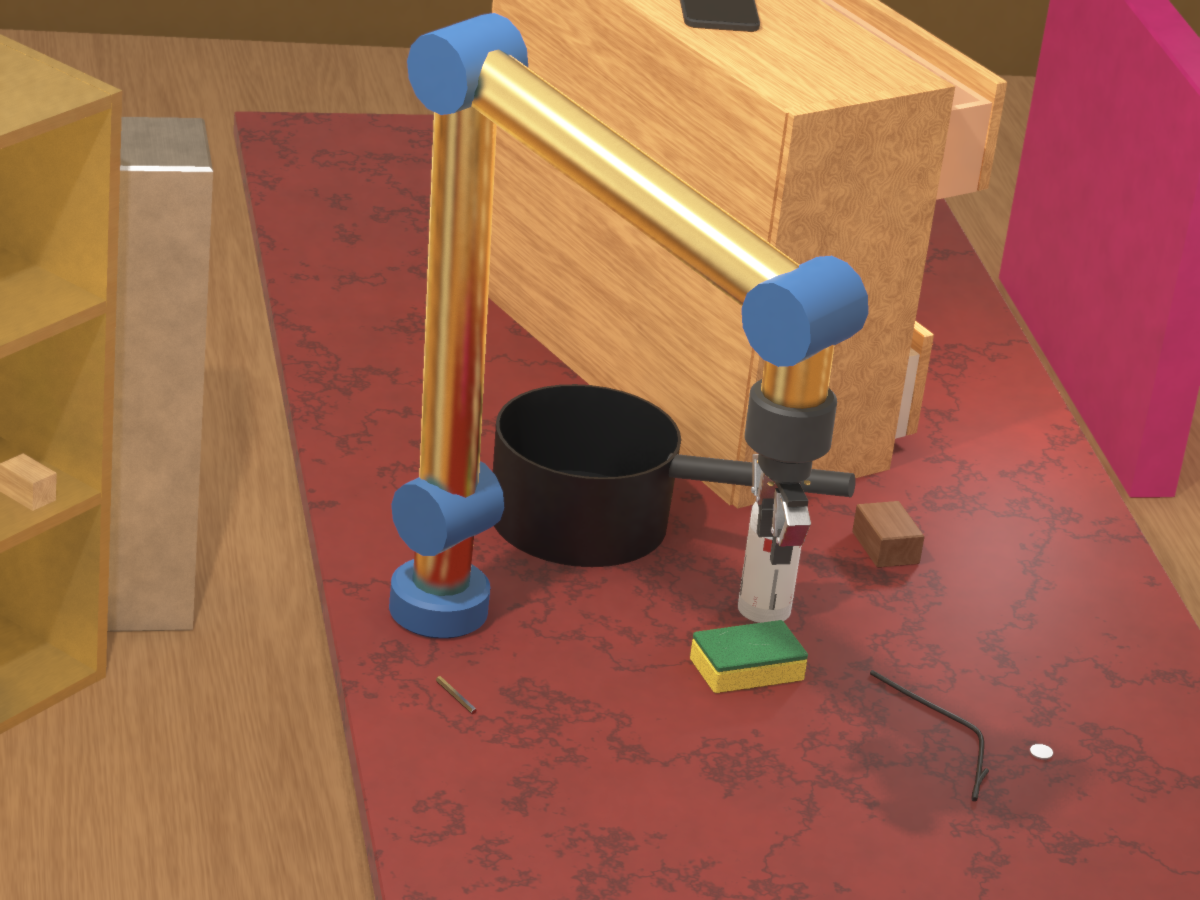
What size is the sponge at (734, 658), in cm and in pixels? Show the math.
Physical size ≈ 9.5 cm
Edge pixels: (694, 664), (803, 648)
Size in the image = sqrt((803 - 694)^2 + (664 - 648)^2) = 110 px
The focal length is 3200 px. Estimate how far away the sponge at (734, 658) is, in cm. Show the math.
Distance = focal length * physical size / size in the image = 3200 * 9.5 / 110 = 276.4 cm
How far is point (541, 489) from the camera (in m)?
2.86
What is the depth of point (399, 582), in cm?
277.8
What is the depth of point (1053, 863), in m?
2.58
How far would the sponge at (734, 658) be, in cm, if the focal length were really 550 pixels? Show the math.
Distance = focal length * physical size / size in the image = 550 * 9.5 / 110 = 47.5 cm
